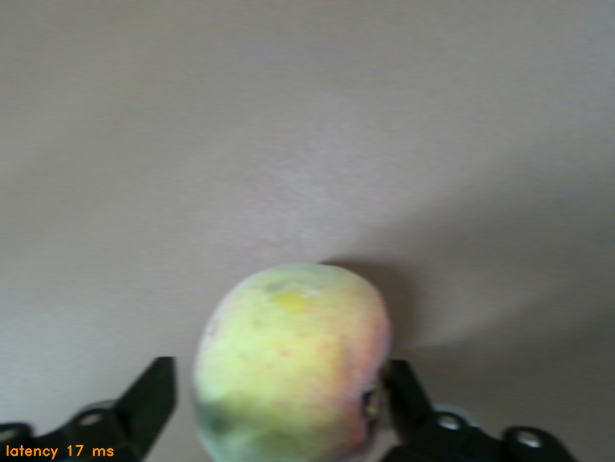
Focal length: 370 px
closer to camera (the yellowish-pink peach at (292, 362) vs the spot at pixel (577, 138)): The yellowish-pink peach at (292, 362).
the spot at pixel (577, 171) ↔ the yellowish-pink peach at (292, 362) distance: 130 millimetres.
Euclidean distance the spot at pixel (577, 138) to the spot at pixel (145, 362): 226 millimetres.
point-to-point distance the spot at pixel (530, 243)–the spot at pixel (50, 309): 252 millimetres.
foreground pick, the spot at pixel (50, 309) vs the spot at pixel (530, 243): The spot at pixel (530, 243).
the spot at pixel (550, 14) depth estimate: 146 millimetres.
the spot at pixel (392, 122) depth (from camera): 162 millimetres.
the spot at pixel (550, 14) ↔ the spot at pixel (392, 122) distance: 72 millimetres.
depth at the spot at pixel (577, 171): 144 millimetres.
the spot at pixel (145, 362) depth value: 198 millimetres.
